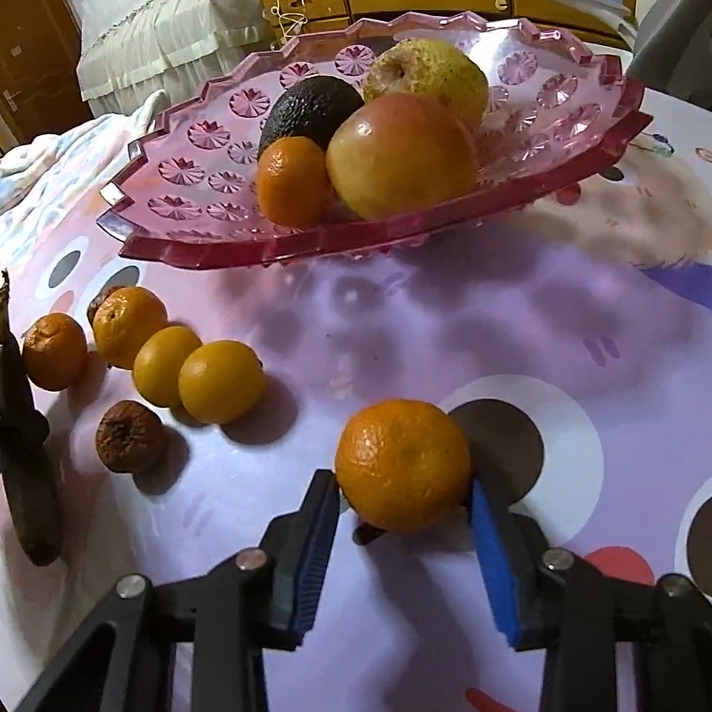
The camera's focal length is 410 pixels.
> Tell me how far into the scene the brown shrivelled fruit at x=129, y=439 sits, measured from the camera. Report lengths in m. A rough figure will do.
The brown shrivelled fruit at x=129, y=439 sits about 0.14 m away.
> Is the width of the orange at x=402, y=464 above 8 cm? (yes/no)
no
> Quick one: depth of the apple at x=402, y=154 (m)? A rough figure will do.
0.14 m, roughly.
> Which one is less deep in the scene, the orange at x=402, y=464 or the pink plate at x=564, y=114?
The orange is nearer.
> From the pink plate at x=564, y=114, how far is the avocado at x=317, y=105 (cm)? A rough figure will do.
Roughly 13 cm.
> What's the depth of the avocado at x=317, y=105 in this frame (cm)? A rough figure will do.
The avocado at x=317, y=105 sits about 19 cm away.
